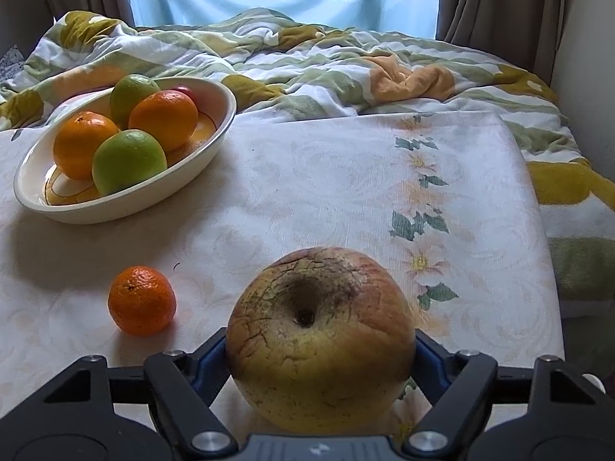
(1) I'm curious how wide the big wrinkled yellow-brown apple at 319,343 is.
A: 5.8 centimetres
B: 3.7 centimetres
C: 2.4 centimetres
Solution: A: 5.8 centimetres
(2) Pick the farther one: the big wrinkled yellow-brown apple at 319,343 or the shallow cream ceramic bowl at 215,99.
A: the big wrinkled yellow-brown apple
B: the shallow cream ceramic bowl
Solution: B: the shallow cream ceramic bowl
